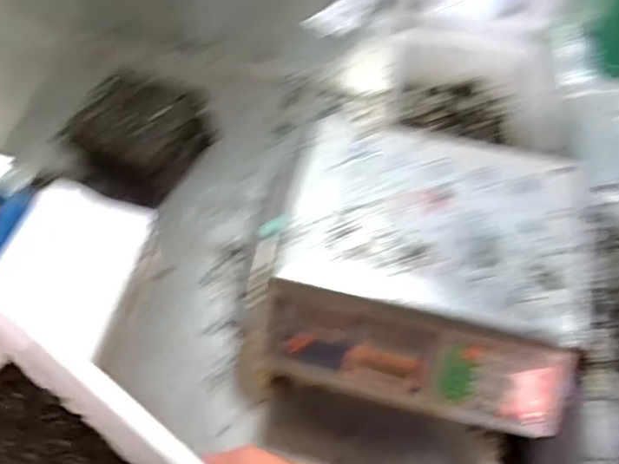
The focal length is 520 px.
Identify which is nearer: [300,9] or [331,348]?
[331,348]

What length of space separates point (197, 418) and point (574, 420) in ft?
1.64

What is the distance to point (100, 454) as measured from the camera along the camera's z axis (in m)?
0.42

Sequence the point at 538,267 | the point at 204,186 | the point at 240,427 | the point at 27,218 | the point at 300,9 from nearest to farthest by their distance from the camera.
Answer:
the point at 538,267 → the point at 240,427 → the point at 27,218 → the point at 204,186 → the point at 300,9

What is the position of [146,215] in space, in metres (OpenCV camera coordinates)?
(-0.262, -0.026, 0.822)

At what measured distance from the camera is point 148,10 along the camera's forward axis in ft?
4.23

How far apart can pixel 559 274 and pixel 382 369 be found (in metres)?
0.21

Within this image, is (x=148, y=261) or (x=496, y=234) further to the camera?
(x=148, y=261)

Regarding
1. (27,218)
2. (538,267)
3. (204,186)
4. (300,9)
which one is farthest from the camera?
(300,9)

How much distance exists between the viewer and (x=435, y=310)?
554mm

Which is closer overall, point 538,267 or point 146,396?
point 538,267

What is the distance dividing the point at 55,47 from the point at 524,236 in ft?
3.85

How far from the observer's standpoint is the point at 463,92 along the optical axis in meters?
0.99

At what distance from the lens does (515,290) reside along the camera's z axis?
55.5 centimetres

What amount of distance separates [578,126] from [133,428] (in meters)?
0.76

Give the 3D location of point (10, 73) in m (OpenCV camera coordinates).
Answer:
(-0.702, -0.373, 1.191)

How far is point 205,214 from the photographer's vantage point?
907 mm

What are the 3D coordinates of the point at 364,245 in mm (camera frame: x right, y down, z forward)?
(60, 15, 576)

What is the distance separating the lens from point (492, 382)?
1.830ft

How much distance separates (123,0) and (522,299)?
124.1 cm

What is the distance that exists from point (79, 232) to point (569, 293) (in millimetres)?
671

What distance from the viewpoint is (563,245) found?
1.859 feet

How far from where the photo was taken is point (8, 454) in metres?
0.41
